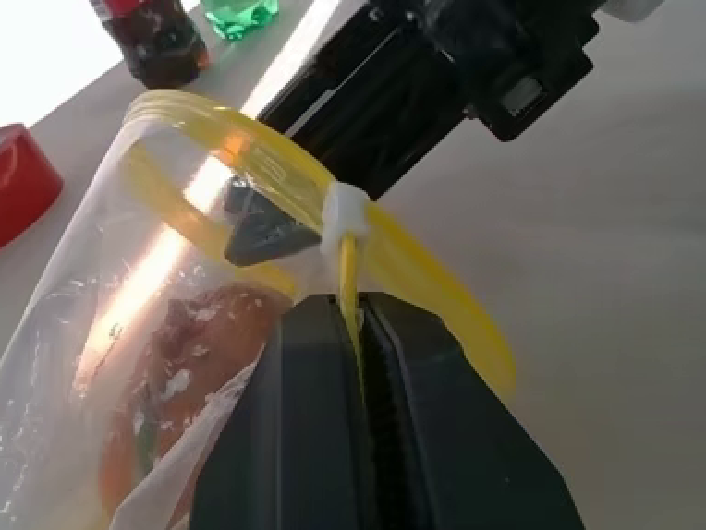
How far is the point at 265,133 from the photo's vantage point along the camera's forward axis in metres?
0.12

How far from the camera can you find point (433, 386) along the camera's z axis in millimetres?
73

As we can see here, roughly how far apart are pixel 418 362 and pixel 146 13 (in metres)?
0.52

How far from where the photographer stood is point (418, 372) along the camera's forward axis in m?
0.07

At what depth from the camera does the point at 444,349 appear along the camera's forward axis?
0.258 feet

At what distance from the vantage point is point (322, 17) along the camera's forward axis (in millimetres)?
556

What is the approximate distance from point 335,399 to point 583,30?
11.5cm

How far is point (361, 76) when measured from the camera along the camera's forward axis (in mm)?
161

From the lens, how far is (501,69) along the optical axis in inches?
6.07

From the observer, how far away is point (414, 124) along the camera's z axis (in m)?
0.16

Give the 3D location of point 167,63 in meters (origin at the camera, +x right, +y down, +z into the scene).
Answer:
(-0.144, -0.157, 0.556)

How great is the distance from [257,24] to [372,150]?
0.48 metres

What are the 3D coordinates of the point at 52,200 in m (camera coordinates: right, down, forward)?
(-0.202, -0.043, 0.474)

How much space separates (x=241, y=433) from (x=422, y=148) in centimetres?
11.1

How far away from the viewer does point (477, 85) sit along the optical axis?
15.6 centimetres

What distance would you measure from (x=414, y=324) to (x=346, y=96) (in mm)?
90

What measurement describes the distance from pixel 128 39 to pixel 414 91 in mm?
446

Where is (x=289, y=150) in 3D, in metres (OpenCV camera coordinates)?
(-0.011, -0.019, 0.122)
